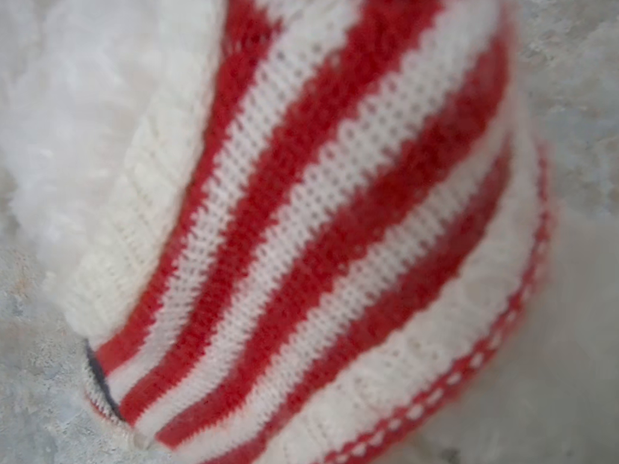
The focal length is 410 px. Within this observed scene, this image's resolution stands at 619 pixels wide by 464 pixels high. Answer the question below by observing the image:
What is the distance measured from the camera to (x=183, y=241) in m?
0.076

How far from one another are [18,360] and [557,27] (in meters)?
0.307

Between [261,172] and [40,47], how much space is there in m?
0.054

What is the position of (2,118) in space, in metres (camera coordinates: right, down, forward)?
(-0.065, -0.022, 0.081)

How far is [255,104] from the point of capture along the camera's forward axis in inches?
2.70

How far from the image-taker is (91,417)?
0.158 m

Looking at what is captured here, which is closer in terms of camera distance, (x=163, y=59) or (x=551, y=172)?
(x=163, y=59)

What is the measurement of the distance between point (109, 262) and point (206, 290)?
0.071 feet

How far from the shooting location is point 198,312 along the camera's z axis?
0.081 metres

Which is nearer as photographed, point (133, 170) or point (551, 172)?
point (133, 170)

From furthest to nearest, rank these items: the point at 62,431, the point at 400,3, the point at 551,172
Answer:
the point at 551,172 > the point at 62,431 > the point at 400,3

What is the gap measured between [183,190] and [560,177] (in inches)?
7.26

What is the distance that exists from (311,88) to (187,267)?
0.037 metres

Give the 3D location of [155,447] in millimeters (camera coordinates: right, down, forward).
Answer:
(-65, 84, 152)

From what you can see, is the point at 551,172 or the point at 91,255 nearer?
the point at 91,255

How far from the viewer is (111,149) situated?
7.6 centimetres

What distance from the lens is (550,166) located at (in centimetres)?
20.6

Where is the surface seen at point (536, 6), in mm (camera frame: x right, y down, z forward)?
(111, -103, 251)

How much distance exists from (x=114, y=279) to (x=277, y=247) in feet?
0.122

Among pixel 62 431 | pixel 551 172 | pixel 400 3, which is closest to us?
pixel 400 3

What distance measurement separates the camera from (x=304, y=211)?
0.071 meters

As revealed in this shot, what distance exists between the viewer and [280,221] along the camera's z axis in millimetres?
72

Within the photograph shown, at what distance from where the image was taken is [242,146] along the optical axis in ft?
0.229
